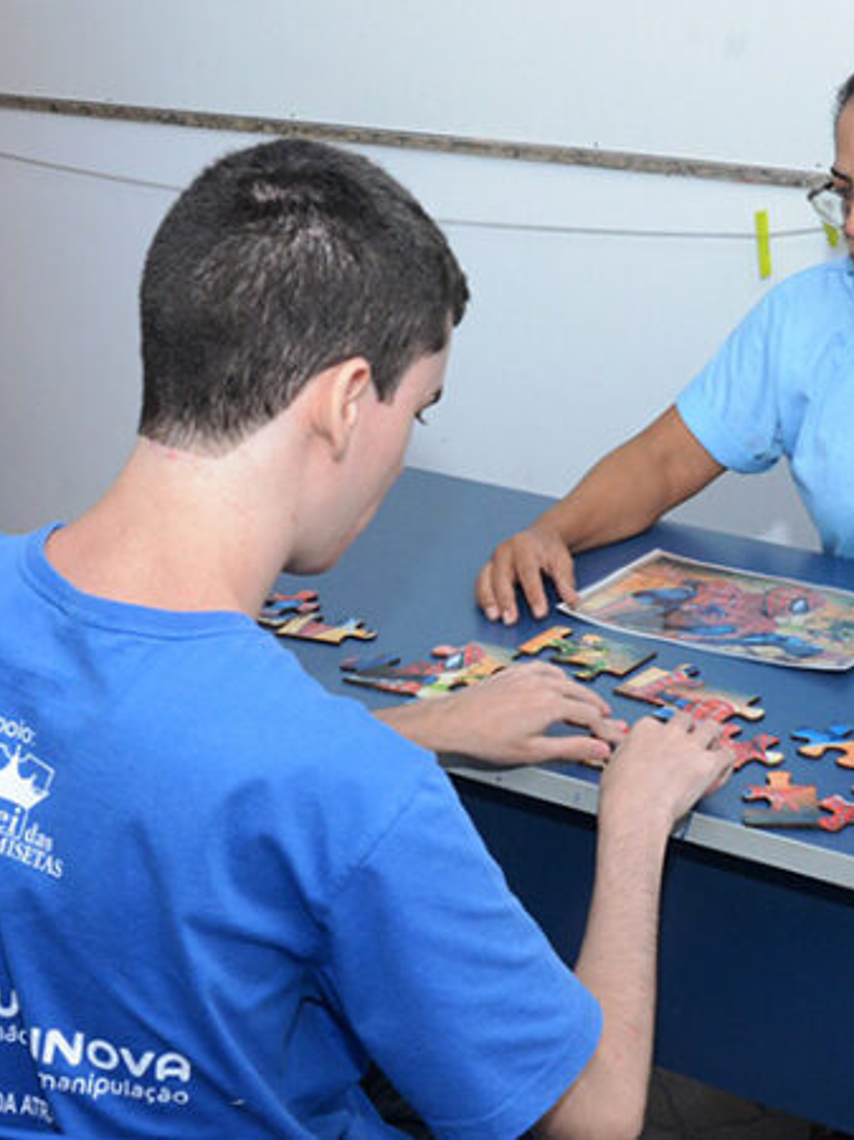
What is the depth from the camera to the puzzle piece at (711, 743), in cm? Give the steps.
Edge pixels: (647, 718), (782, 756)
True span across the line of sight ≈ 14.2 cm
Apparent span = sqrt((782 - 647)^2 + (756 - 718)^2) = 140 px
Focal length ≈ 1730 px
Depth = focal length * true span / apparent span = 1730 * 14.2 / 140 = 175.5 cm
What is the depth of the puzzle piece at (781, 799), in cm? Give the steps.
Edge pixels: (741, 812), (822, 812)
True span across the line of sight ≈ 7.7 cm
Apparent span = 822 - 741 = 81 px
Depth = focal length * true span / apparent span = 1730 * 7.7 / 81 = 164.5 cm
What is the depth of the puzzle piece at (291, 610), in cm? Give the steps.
Edge pixels: (257, 618), (320, 595)
True span across the line of sight ≈ 8.3 cm
Apparent span = sqrt((320 - 257)^2 + (618 - 595)^2) = 67 px
Depth = focal length * true span / apparent span = 1730 * 8.3 / 67 = 214.3 cm
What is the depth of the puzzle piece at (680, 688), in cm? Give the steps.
Edge pixels: (615, 687), (765, 711)
True span across the line of sight ≈ 16.4 cm
Apparent span = sqrt((765 - 615)^2 + (711 - 687)^2) = 152 px
Depth = focal length * true span / apparent span = 1730 * 16.4 / 152 = 186.7 cm
